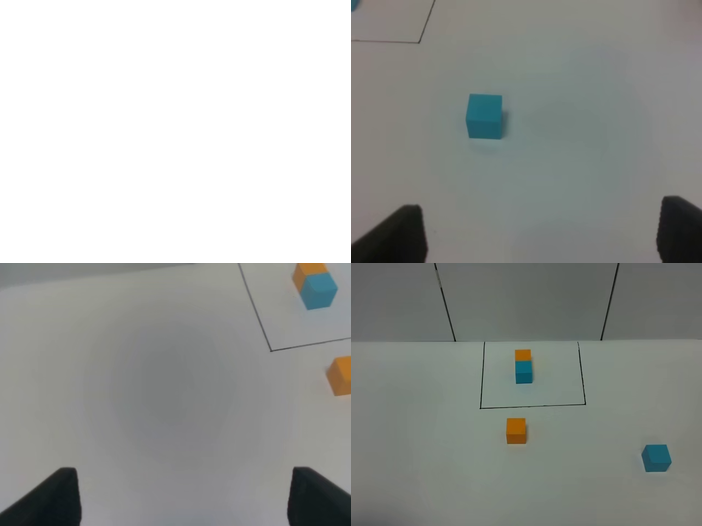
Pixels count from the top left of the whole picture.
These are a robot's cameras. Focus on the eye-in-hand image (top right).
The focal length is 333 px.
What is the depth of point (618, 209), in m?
0.37
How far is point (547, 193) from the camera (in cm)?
37.8
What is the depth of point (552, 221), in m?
0.36
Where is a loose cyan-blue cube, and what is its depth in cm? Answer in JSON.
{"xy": [485, 115], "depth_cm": 39.2}
